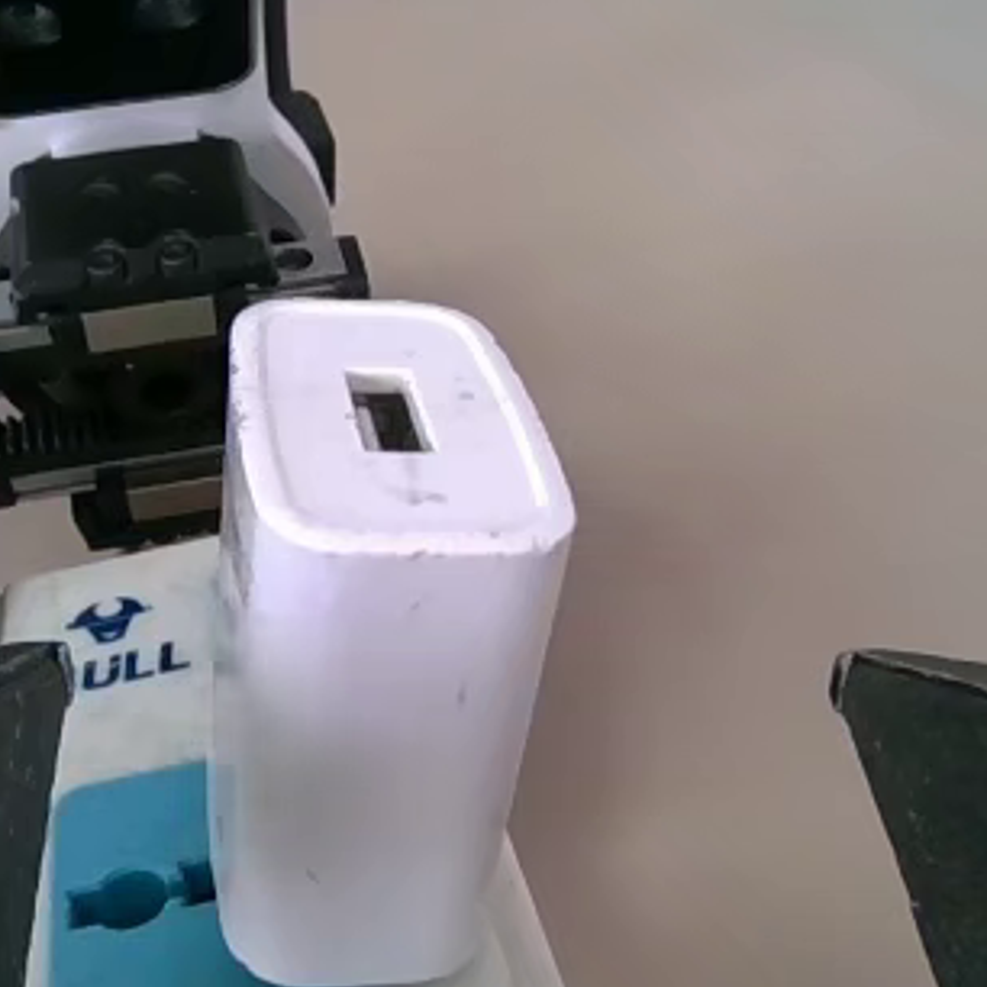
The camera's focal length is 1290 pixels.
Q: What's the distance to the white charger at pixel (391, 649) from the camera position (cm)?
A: 10.0 cm
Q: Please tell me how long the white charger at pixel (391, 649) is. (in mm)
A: 65 mm
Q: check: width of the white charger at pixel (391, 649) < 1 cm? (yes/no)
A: No
